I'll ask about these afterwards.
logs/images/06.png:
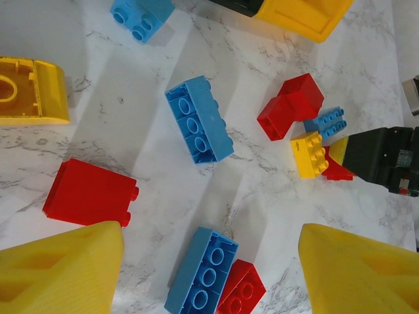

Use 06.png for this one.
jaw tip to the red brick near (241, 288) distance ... 5.5 inches
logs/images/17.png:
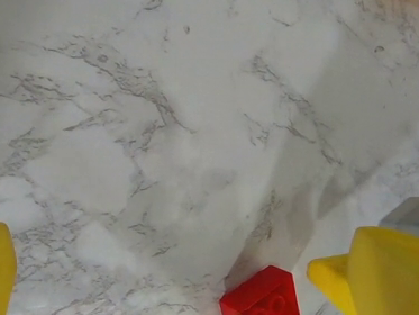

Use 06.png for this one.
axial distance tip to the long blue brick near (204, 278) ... 2.1 inches
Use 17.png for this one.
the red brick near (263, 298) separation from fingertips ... 8.2 inches
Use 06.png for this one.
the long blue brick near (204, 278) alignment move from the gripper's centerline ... left 0.2 inches, then down 4.0 inches
